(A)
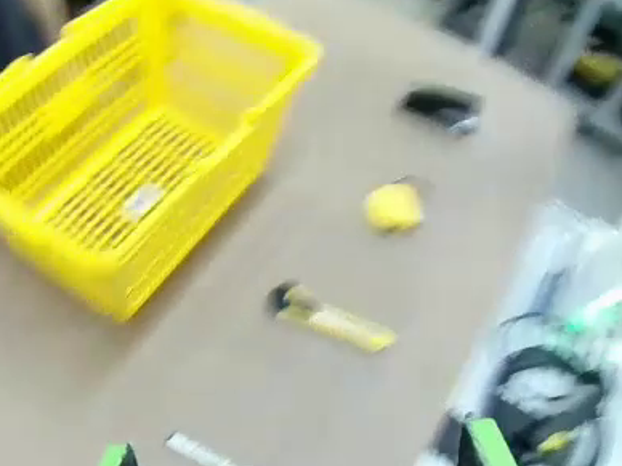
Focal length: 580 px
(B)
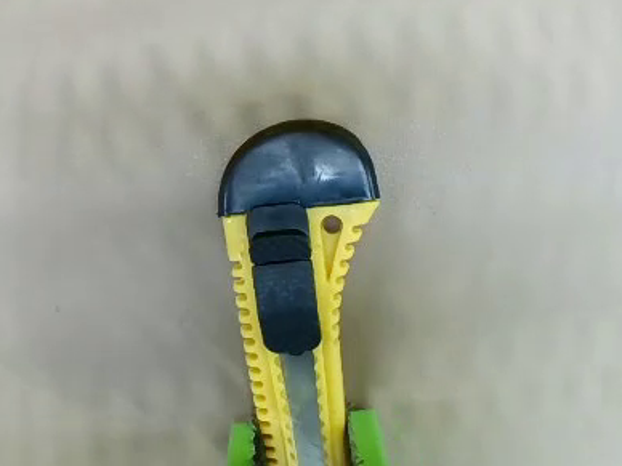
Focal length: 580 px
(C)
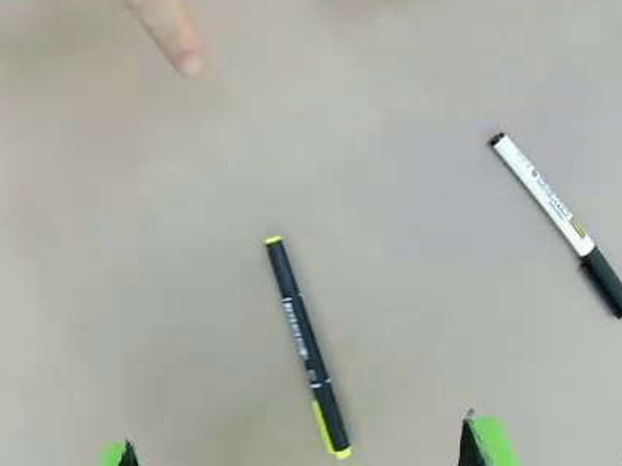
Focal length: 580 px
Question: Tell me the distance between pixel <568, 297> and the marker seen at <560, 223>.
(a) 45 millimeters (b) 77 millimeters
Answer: a

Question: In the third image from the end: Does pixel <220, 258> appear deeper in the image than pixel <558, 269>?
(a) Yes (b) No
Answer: b

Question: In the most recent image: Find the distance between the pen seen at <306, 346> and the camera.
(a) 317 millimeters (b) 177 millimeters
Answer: a

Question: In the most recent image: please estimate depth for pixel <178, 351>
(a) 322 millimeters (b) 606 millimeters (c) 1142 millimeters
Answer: a

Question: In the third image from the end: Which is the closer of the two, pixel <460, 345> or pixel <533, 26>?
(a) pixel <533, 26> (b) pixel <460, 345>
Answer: b

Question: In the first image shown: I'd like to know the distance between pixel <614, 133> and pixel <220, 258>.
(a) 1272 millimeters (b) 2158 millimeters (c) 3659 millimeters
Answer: b

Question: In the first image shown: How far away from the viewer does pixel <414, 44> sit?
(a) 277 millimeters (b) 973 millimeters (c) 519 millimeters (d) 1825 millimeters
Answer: b

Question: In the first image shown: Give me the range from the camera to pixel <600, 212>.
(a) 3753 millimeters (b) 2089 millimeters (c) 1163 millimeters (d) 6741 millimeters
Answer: b

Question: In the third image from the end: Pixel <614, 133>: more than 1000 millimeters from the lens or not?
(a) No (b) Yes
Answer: b

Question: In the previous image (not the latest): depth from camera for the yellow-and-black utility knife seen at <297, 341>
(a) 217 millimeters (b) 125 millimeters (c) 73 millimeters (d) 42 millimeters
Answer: b

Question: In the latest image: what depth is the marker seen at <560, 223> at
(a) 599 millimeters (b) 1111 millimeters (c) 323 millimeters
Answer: c

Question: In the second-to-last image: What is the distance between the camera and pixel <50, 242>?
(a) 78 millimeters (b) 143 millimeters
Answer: b

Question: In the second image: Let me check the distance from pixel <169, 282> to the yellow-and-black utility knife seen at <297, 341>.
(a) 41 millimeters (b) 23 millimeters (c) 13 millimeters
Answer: a

